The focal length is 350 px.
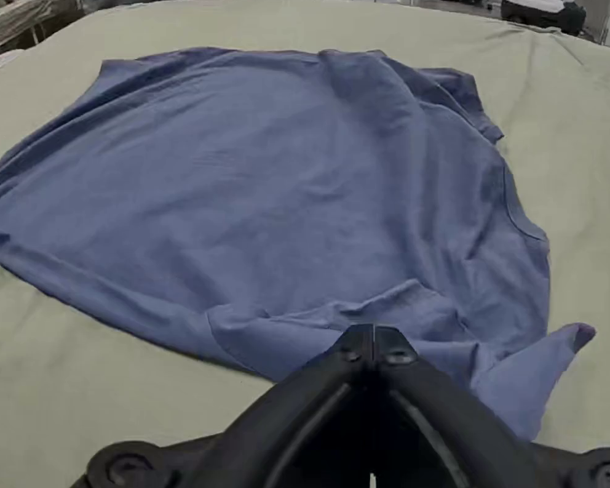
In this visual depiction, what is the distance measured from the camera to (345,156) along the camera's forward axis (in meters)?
0.33

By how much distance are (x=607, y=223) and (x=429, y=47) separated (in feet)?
1.51

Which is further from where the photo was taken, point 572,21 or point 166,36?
point 572,21

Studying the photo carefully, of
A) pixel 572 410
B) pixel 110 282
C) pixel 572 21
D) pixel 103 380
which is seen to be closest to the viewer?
pixel 572 410

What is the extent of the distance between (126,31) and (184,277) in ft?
2.74

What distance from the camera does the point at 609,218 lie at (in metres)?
0.25

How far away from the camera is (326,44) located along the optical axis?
55.6cm

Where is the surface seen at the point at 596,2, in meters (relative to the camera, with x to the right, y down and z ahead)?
(2.538, -2.080, 1.801)

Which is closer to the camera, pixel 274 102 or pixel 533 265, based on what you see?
pixel 533 265

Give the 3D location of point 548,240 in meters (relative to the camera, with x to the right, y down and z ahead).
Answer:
(0.203, 0.005, 0.247)

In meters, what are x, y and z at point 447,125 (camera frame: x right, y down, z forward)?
(0.145, -0.120, 0.321)

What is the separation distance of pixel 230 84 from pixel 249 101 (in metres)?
0.07

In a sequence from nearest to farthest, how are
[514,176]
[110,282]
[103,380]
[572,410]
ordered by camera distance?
[572,410] < [103,380] < [110,282] < [514,176]

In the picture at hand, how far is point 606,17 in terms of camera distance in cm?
167.3

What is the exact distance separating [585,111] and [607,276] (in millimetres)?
332

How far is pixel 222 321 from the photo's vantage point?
0.712ft

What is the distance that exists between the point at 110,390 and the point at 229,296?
107 millimetres

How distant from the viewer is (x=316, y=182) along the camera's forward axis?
0.31 metres

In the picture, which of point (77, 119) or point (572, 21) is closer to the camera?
point (77, 119)

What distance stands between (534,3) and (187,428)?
308.3 cm

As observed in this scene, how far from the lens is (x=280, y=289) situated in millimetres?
246

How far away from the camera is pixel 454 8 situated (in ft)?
8.33

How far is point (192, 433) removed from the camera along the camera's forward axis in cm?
18.6
